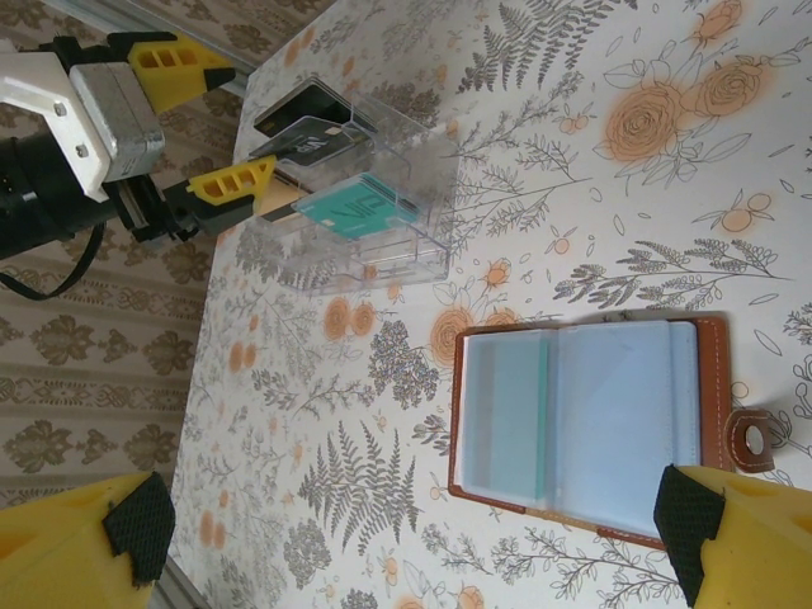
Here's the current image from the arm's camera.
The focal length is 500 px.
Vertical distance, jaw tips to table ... 180 millimetres
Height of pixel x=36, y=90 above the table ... 246 millimetres
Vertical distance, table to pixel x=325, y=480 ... 0 millimetres
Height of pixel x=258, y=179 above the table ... 131 millimetres
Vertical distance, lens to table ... 247 millimetres
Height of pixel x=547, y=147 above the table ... 0 millimetres
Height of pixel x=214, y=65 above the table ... 166 millimetres
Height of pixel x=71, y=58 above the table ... 238 millimetres
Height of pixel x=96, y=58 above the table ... 229 millimetres
